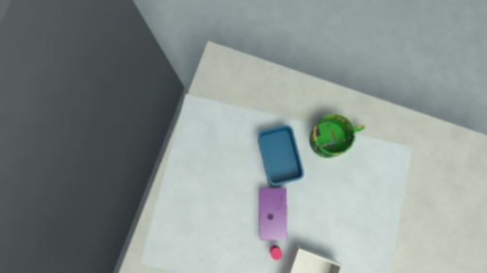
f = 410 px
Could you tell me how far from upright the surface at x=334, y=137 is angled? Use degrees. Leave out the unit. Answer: 90
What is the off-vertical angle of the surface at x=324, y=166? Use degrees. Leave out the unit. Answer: 90
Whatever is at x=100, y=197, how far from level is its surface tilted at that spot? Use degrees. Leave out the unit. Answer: 90
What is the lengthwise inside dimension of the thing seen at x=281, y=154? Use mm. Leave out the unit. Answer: 128
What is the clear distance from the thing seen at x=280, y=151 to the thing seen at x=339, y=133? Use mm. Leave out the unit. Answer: 40
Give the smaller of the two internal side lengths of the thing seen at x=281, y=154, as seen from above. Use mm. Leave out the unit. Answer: 78
